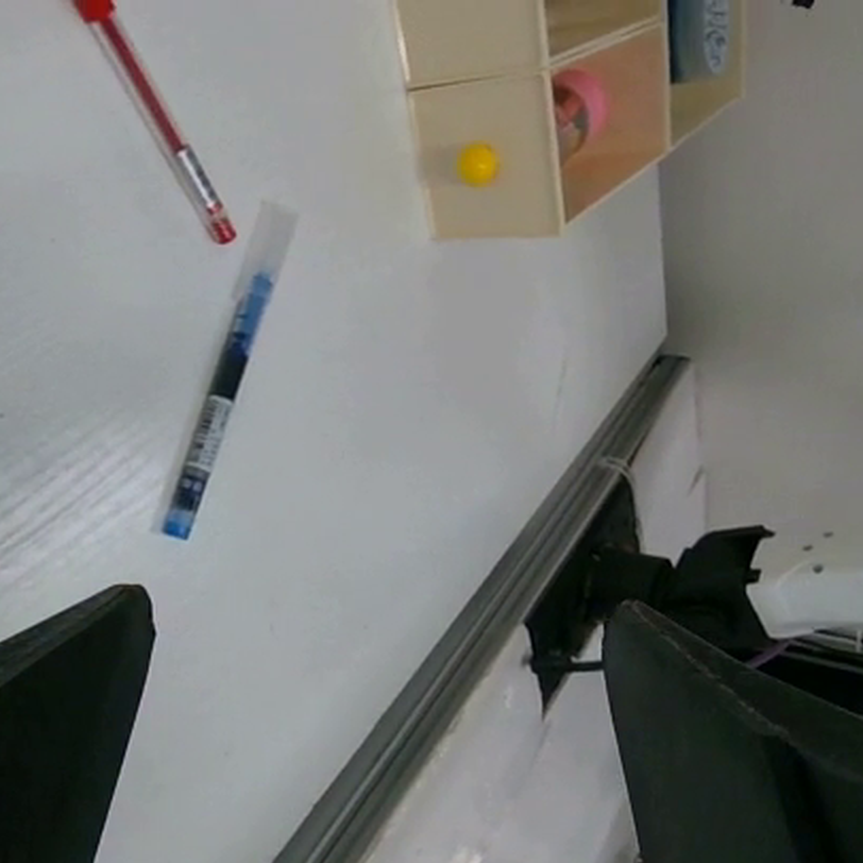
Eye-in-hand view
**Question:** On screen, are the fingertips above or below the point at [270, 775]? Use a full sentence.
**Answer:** The fingertips appear above the point at [270, 775] in the photo.

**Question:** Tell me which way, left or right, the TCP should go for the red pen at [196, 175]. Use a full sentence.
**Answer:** Horizontally, the red pen at [196, 175] is offset from the gripper to the left.

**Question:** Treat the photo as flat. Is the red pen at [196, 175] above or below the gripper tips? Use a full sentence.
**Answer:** In the photo, the red pen at [196, 175] is above the gripper tips.

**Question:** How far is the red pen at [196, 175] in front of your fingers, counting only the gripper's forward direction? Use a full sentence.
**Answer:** To be level with the red pen at [196, 175], the gripper must still advance 8.1 inches.

